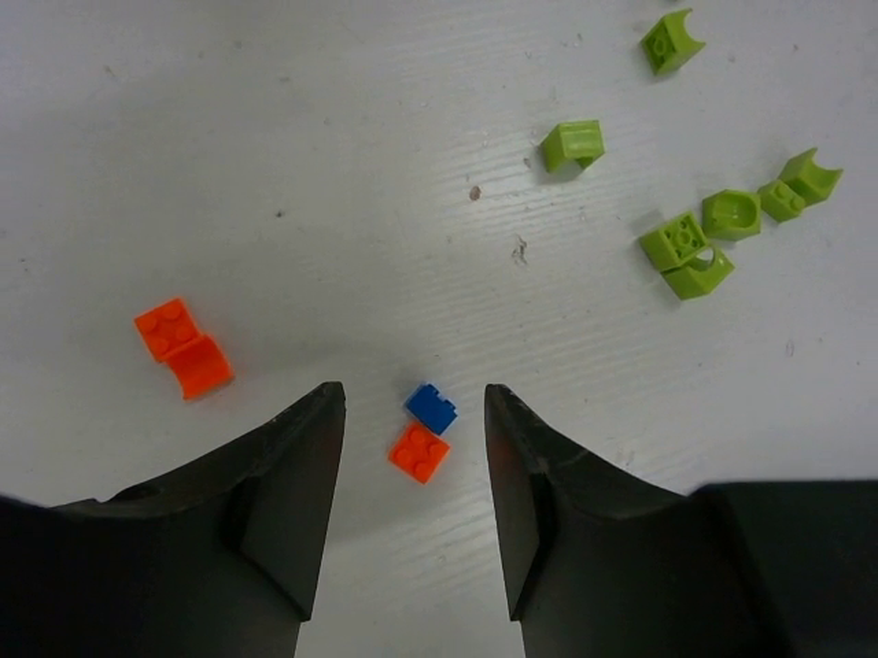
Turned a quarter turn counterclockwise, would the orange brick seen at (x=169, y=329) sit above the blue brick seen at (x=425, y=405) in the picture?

no

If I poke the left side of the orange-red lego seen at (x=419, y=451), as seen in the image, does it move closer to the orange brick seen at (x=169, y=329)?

no

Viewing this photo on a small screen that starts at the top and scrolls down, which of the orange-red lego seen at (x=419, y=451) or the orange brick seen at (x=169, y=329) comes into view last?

the orange-red lego

